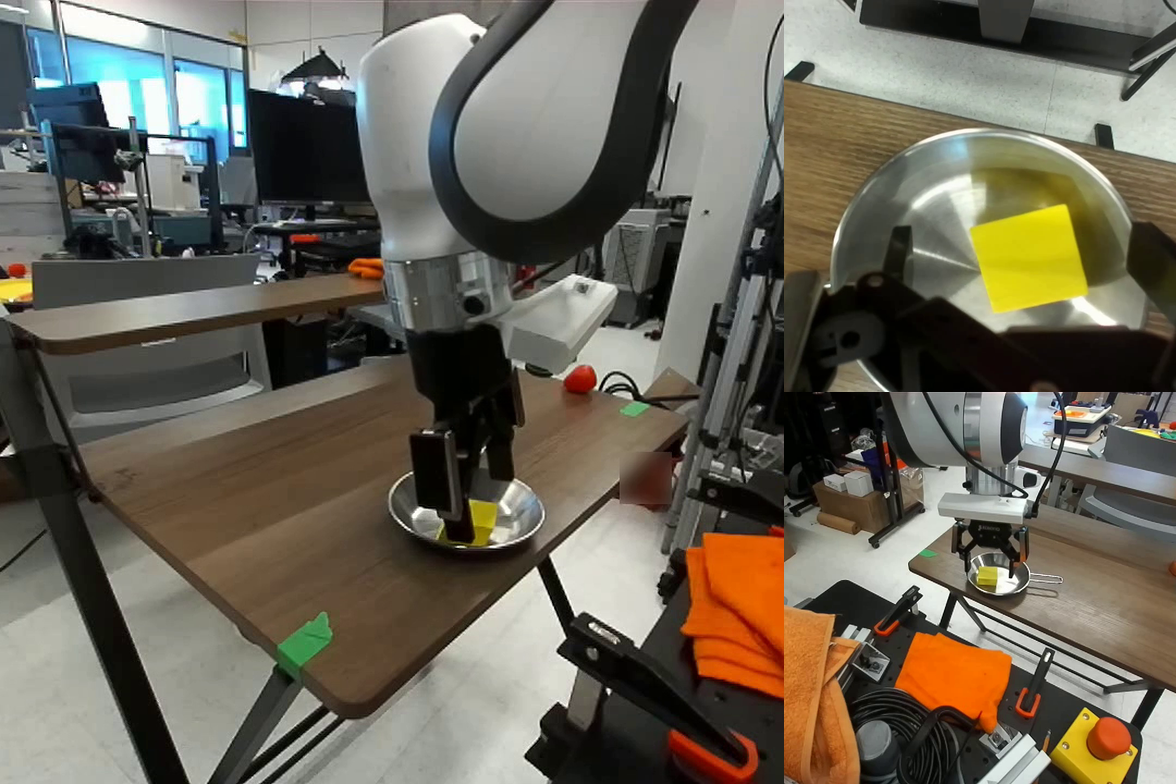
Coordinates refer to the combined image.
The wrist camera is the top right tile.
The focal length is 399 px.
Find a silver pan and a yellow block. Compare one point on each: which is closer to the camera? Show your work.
Silver pan: at (942, 228), depth ≈ 19.1 cm
Yellow block: at (1028, 258), depth ≈ 16.9 cm
Compare the depths: 16.9 < 19.1
Closer: yellow block
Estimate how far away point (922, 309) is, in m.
0.094
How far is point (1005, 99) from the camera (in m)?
0.873
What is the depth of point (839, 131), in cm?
19.6
